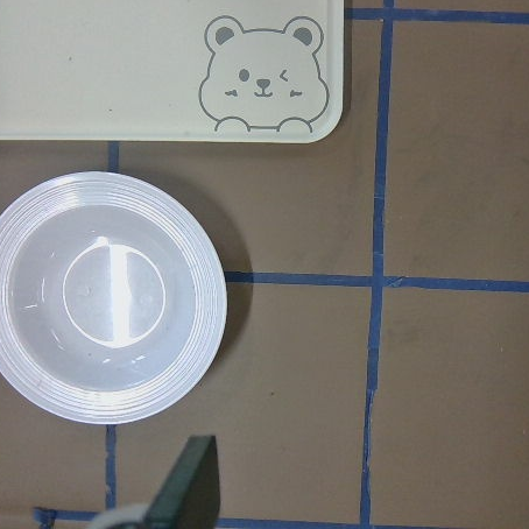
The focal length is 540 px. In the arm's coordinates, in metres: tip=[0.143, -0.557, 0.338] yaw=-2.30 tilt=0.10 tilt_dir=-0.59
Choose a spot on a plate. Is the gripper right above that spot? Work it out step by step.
Plate: pixel (98, 295)
Going straight down, the gripper lands at: (359, 306)
Gap right in the image ≈ -0.239 m
Gap up in the image ≈ 0.017 m
Image right, in the arm's axes = (cos(yaw), sin(yaw)) = (cos(-2.30), sin(-2.30)) = (-0.666, -0.746)
Image up, in the arm's axes = (-sin(yaw), cos(yaw)) = (0.746, -0.666)
Move = gap right * image right + gap up * image up = -0.239 * (-0.666, -0.746) + 0.017 * (0.746, -0.666) = (0.172, 0.167) m
Goal = tip + move = (0.143, -0.557) + (0.172, 0.167) = (0.315, -0.390) m
Length of the move = sqrt(0.172^2 + 0.167^2) = 0.240 m
Lined up (within 0.02 m)? 0.240 >= 0.02, so no
